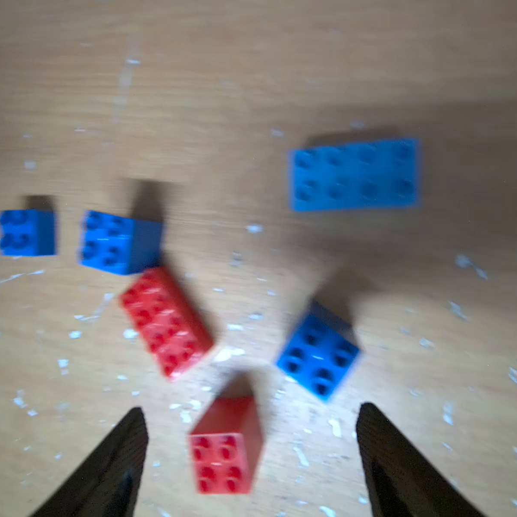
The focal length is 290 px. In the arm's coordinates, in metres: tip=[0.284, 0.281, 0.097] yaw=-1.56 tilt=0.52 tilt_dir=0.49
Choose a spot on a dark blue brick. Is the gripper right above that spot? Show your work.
Dark blue brick: at (356, 175)
Where the gripper would land: (273, 363)
Error right in the picture ≈ 0.040 m
Error up in the picture ≈ 0.090 m
Picture right, in the arm's axes = (cos(yaw), sin(yaw)) = (cos(-1.56), sin(-1.56)) = (0.011, -1.000)
Picture up, in the arm's axes = (-sin(yaw), cos(yaw)) = (1.000, 0.011)
Move = error right × picture right + error up × picture up = 0.040 × (0.011, -1.000) + 0.090 × (1.000, 0.011) = (0.090, -0.039) m
Goal = tip + move = (0.284, 0.281) + (0.090, -0.039) = (0.374, 0.242) m
Length of the move = √(0.090² + (-0.039)²) = 0.098 m
Lined up (within 0.02 m)? 0.098 ≥ 0.02, so no
